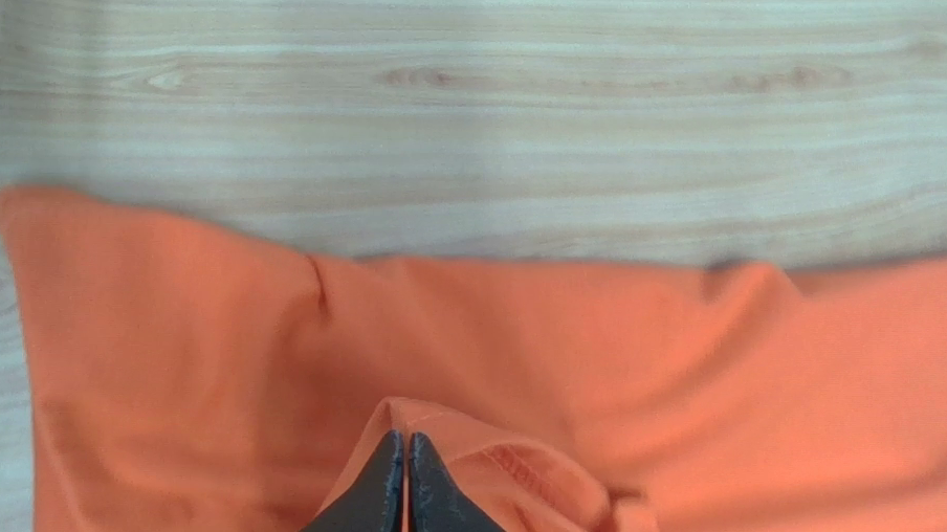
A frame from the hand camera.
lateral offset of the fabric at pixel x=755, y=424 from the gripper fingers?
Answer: right 0.132 m
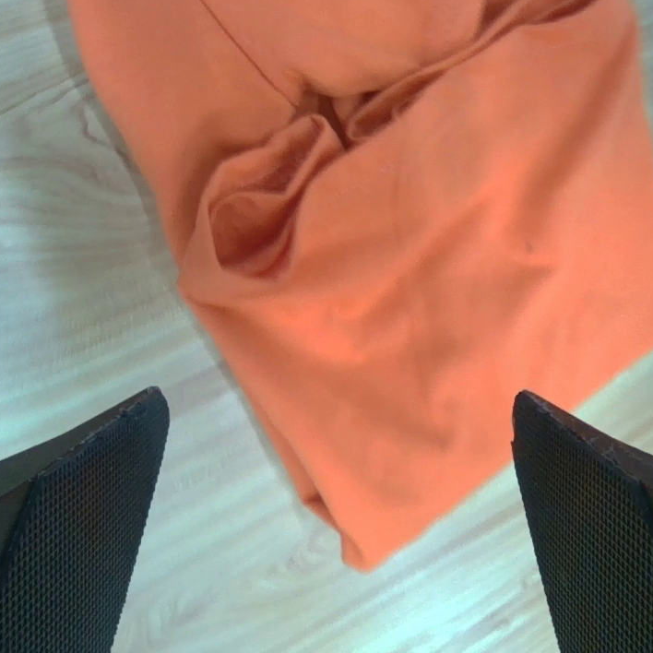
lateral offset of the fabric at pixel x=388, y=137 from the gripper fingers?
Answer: right 0.018 m
